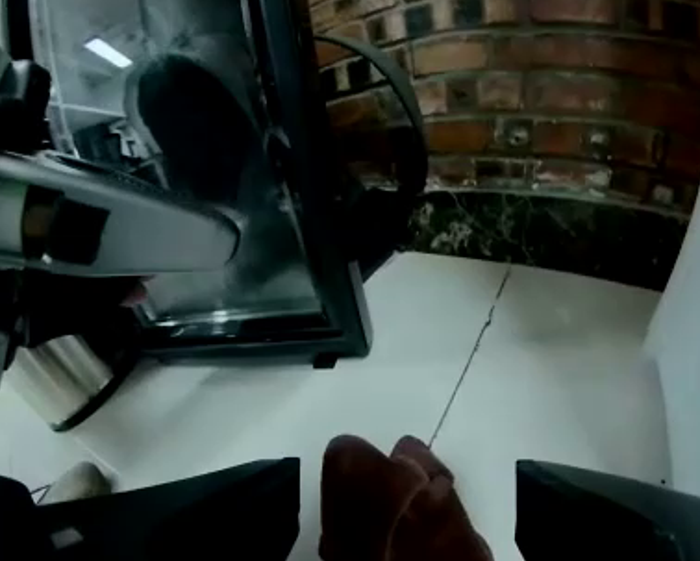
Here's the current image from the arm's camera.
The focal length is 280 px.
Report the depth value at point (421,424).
0.216 meters
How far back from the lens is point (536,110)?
0.304 meters
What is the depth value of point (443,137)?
0.405 meters
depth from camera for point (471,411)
0.212 meters
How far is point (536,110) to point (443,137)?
0.142 meters
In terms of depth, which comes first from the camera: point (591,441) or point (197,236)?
point (197,236)
